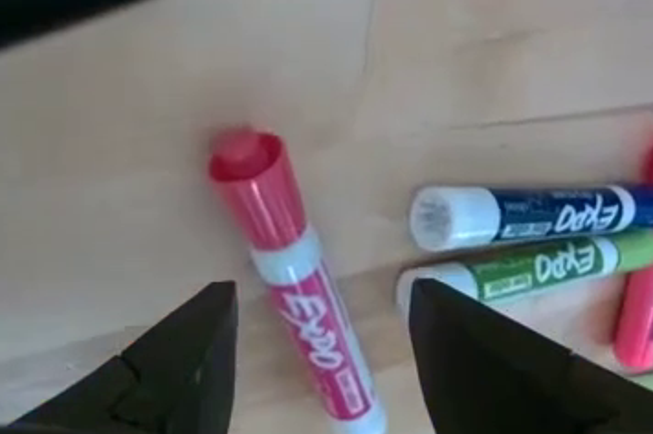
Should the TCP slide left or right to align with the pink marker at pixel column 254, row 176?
Left.

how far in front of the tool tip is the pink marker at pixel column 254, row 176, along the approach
Looks like 2.6 centimeters.

